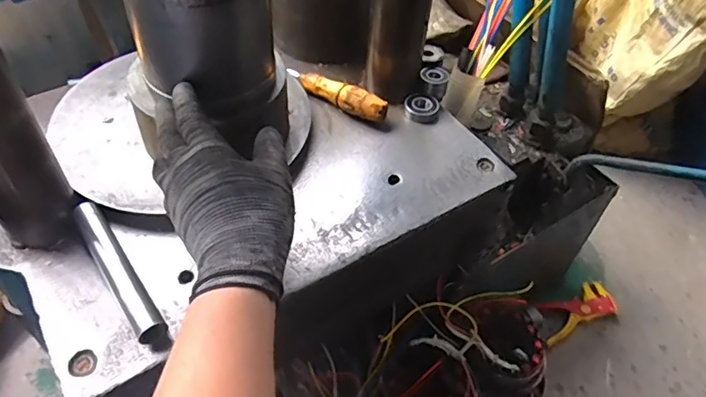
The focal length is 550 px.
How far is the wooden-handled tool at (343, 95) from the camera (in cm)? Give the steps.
Edge pixels: (287, 68), (386, 116)
True size across the view ~ 12.5 cm
Apparent size = sqrt((386 - 287)**2 + (116 - 68)**2) = 110 px
Distance = focal length * true size / apparent size = 550 * 12.5 / 110 = 62.5 cm
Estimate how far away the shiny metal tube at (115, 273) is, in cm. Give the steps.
Edge pixels: (79, 203), (159, 342)
True size across the view ~ 13.6 cm
Apparent size = sqrt((159 - 79)**2 + (342 - 203)**2) = 160 px
Distance = focal length * true size / apparent size = 550 * 13.6 / 160 = 46.8 cm
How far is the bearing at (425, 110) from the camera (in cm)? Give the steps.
Edge pixels: (404, 107), (441, 107)
True size across the view ~ 4.3 cm
Apparent size = 441 - 404 = 37 px
Distance = focal length * true size / apparent size = 550 * 4.3 / 37 = 63.9 cm
